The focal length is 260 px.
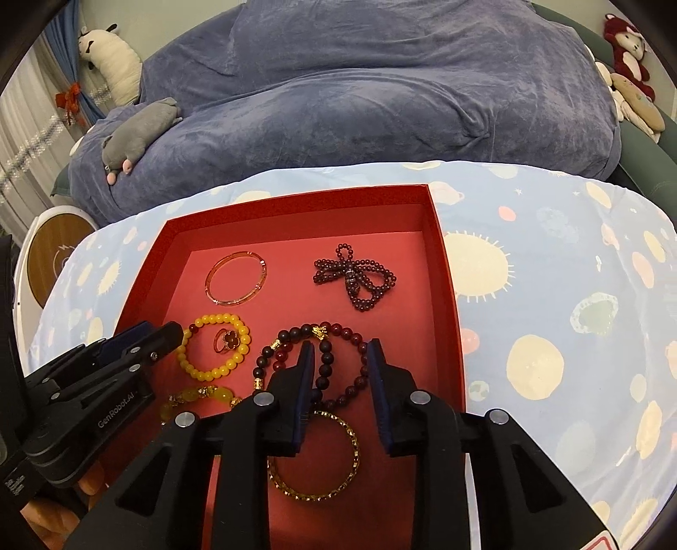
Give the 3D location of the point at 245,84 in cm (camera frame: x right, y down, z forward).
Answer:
(-40.0, -85.0, 81.7)

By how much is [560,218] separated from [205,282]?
0.358 m

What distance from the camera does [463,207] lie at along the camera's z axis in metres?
0.218

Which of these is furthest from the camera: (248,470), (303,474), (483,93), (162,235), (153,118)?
(153,118)

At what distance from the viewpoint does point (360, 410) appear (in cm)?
14.4

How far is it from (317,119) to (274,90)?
338 mm

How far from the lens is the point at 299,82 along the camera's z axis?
2.295 ft

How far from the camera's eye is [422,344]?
0.158m

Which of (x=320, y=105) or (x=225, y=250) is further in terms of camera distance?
(x=320, y=105)

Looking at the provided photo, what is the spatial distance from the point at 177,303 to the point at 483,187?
12.84 inches

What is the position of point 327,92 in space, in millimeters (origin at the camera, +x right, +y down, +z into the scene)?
(-34, -543, 595)

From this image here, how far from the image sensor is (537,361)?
13.4 centimetres

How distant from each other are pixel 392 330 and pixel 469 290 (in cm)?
6.5

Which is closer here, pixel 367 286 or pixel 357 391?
pixel 357 391

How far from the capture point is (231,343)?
0.595 ft

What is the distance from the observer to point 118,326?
0.155 m

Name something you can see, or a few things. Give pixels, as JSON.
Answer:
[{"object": "fine gold chain-textured hoop", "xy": [315, 457]}]

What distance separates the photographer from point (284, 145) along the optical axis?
62.7 cm
